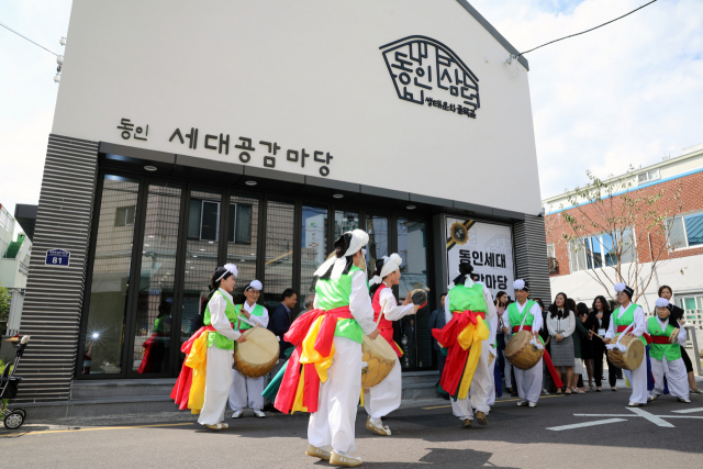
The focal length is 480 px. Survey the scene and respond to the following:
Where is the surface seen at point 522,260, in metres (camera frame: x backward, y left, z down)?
(-11.08, -3.96, 0.61)

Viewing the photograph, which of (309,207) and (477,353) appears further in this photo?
(309,207)

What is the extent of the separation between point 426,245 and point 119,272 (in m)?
6.15

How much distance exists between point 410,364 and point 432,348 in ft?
1.98

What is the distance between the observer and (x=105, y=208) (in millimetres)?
7480

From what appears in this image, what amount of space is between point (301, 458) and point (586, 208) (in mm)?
19376

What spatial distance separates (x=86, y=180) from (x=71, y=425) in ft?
10.8

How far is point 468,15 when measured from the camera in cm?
1180

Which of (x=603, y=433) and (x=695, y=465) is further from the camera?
(x=603, y=433)

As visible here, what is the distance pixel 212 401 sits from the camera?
17.7 feet

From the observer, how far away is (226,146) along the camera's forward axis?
7938mm

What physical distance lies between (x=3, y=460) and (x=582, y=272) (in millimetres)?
21091

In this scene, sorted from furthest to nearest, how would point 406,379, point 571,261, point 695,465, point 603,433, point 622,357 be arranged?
point 571,261 → point 406,379 → point 622,357 → point 603,433 → point 695,465

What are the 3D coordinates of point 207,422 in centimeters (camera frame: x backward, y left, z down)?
(-536, 162, 211)

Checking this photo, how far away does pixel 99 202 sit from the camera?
742 cm

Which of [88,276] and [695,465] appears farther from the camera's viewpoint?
[88,276]

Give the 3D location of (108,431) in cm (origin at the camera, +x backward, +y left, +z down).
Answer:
(-536, 273, 221)

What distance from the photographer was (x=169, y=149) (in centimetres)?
752

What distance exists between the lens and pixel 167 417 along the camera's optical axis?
6.29 m

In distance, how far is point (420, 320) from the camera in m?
10.0

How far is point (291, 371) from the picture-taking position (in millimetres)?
4195

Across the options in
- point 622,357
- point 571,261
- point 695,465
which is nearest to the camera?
point 695,465

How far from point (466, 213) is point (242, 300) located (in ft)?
18.1
